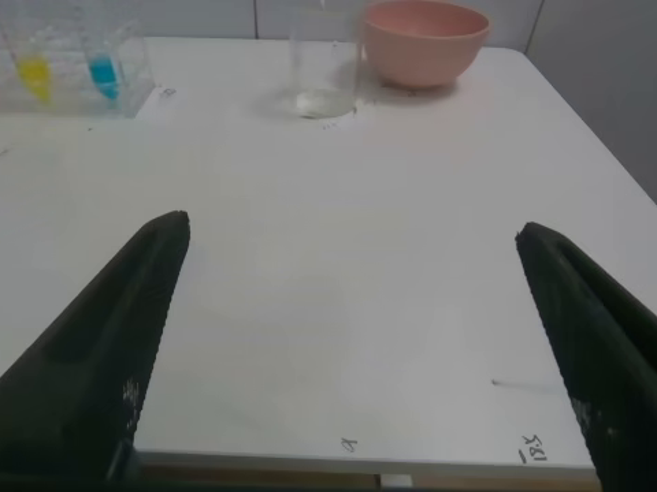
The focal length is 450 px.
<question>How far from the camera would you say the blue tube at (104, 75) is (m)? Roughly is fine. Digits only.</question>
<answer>0.44</answer>
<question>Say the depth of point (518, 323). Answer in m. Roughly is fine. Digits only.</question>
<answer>0.29</answer>
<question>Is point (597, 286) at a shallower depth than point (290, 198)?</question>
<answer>yes</answer>
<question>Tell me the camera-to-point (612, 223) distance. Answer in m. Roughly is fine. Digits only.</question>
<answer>0.36</answer>
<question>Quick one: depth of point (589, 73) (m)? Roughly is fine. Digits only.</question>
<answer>0.68</answer>
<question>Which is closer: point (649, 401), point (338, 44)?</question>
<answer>point (649, 401)</answer>
